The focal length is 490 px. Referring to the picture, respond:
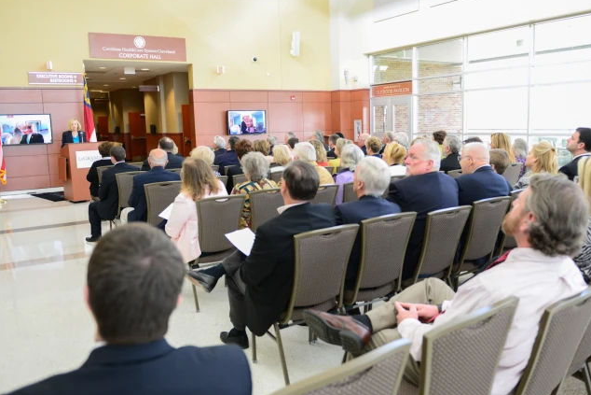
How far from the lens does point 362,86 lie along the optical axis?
15.3m

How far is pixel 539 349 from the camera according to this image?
1.59 metres

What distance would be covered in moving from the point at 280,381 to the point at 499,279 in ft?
5.59

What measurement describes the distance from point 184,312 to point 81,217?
17.9 feet

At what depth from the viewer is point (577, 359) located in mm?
2048

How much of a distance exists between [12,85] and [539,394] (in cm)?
1298

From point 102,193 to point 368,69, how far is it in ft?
34.9

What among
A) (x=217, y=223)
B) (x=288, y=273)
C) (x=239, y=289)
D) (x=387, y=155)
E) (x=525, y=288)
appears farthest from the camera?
(x=387, y=155)

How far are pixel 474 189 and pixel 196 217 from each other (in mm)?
2314

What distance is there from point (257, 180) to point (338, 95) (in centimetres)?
1165

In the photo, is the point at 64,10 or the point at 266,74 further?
the point at 266,74

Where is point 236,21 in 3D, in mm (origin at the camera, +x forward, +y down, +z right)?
(14306, -5152, -1721)

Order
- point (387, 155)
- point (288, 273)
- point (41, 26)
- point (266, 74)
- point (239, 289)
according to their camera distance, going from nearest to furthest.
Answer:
point (288, 273), point (239, 289), point (387, 155), point (41, 26), point (266, 74)

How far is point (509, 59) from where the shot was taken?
11.1 metres

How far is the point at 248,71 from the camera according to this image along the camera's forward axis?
14.6 m

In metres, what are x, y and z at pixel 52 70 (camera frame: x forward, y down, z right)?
(12.12, -3.08, -5.89)

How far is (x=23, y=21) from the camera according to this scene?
38.6 feet

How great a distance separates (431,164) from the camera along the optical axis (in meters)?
3.77

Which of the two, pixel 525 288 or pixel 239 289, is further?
pixel 239 289

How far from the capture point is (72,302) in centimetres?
442

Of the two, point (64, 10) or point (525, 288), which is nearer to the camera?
point (525, 288)

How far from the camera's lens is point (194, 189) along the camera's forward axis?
4218 millimetres

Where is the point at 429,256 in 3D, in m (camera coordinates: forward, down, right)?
(3.31, 0.40, 0.92)
